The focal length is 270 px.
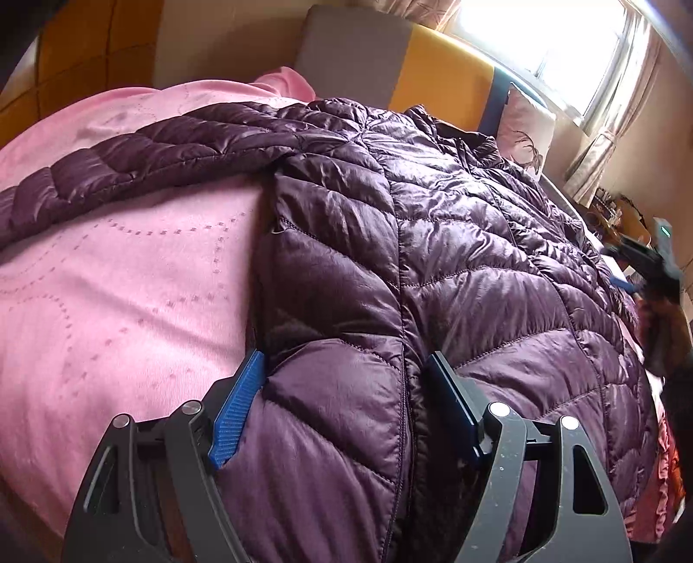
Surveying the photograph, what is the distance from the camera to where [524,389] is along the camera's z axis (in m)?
0.107

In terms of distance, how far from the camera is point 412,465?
0.289 feet

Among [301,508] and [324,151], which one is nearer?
[301,508]

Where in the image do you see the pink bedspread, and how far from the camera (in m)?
(121, 277), 0.108 m

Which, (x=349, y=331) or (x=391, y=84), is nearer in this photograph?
(x=349, y=331)

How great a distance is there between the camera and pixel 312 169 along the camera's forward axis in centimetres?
18.2

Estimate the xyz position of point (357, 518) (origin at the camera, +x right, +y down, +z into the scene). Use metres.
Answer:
(0.004, 0.078, 0.068)

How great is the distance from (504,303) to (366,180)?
0.414ft

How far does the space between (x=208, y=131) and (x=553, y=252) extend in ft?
1.226

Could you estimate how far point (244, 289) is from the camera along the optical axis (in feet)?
0.446

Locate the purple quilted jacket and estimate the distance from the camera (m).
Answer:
[433, 243], 0.165 m

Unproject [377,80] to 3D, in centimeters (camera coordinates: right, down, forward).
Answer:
(12.0, -81.5, 77.1)

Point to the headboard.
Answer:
(438,65)

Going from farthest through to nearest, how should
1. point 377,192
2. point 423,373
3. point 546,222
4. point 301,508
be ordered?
point 546,222
point 377,192
point 423,373
point 301,508

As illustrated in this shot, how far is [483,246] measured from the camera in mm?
173

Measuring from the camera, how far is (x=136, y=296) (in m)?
0.108

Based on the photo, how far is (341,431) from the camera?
0.290 feet

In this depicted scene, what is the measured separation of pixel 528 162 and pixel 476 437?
4.290ft

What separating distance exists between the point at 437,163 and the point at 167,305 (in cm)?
29.5

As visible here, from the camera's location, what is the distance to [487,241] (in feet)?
0.587
